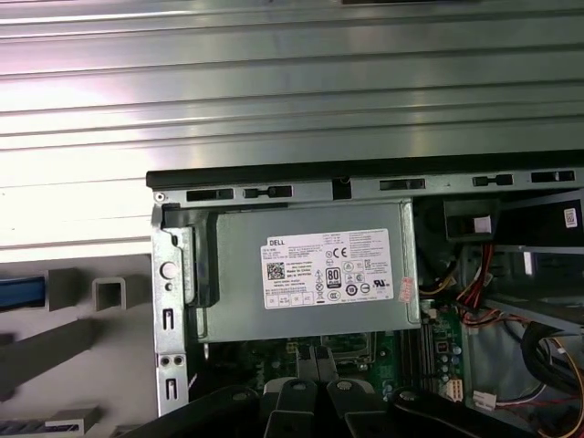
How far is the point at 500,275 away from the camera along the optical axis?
0.365 m

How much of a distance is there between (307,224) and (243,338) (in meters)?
0.078

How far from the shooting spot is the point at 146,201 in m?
0.375

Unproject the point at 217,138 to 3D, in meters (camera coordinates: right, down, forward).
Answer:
(-0.079, -0.090, 0.380)

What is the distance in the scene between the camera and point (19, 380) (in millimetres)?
257

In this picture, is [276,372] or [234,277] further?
[276,372]

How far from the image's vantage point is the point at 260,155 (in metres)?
0.380

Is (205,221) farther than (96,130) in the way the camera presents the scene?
No

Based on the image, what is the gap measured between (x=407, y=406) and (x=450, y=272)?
23.4 centimetres

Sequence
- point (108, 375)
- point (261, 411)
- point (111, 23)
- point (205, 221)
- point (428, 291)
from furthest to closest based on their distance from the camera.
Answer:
point (111, 23) → point (108, 375) → point (428, 291) → point (205, 221) → point (261, 411)

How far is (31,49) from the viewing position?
38.0 centimetres

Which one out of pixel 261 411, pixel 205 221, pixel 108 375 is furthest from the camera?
pixel 108 375

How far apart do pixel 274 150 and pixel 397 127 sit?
13.4 centimetres

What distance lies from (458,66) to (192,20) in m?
0.293

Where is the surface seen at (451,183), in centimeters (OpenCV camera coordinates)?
(9.4, -2.4, 21.2)

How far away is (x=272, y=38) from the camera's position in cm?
38.7

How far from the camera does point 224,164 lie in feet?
1.243

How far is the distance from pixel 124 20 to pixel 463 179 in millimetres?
382

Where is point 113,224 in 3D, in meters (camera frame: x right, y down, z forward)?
(-0.185, 0.000, 0.373)

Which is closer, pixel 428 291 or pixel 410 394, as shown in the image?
pixel 410 394

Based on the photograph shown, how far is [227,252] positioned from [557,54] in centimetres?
42.9

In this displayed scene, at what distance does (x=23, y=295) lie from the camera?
0.300 meters

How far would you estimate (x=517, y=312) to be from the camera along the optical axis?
0.285 meters
